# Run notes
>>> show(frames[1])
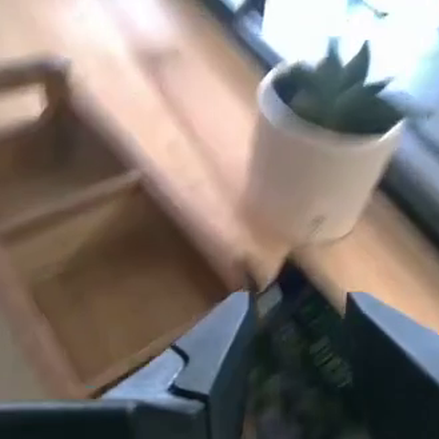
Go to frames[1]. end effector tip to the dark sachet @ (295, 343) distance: 9.4 cm.
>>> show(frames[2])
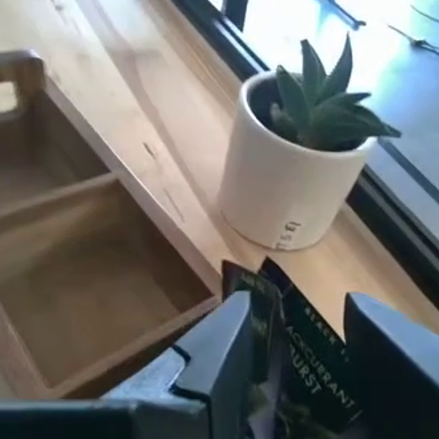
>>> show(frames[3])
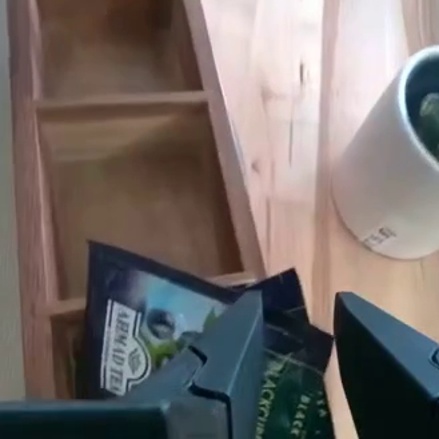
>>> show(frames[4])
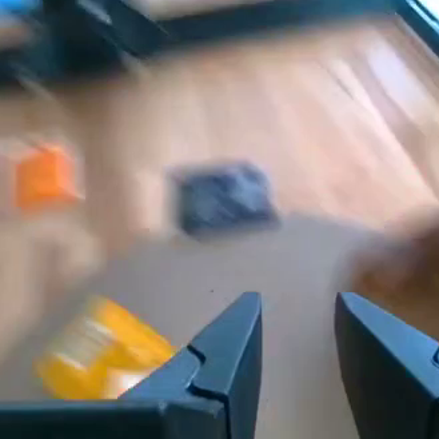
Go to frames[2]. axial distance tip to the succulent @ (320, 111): 12.6 cm.
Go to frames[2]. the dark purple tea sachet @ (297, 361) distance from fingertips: 2.8 cm.
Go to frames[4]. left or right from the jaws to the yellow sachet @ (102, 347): Left.
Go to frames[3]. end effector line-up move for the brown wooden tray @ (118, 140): Left 7.5 cm; up 2.8 cm.
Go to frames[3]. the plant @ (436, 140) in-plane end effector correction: Right 5.7 cm; up 3.1 cm.
